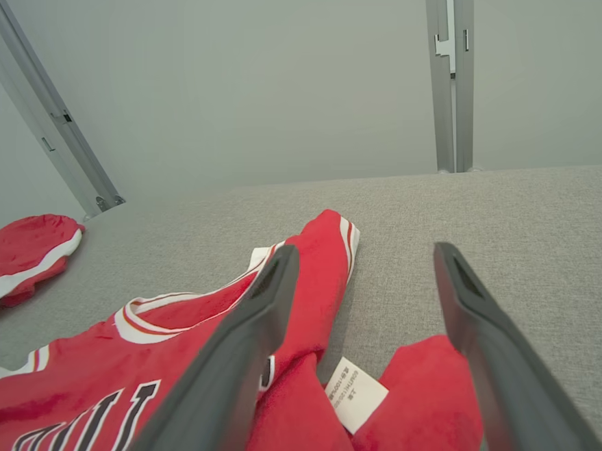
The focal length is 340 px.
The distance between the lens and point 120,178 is 1.084 m.
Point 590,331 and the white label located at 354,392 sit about 0.148 m from each other.
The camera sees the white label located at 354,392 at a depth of 0.168 m.
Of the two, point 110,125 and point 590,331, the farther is point 110,125.
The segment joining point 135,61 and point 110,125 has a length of 0.220 m.
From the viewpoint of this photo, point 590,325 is 0.179 m away.
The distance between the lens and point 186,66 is 0.795 m.
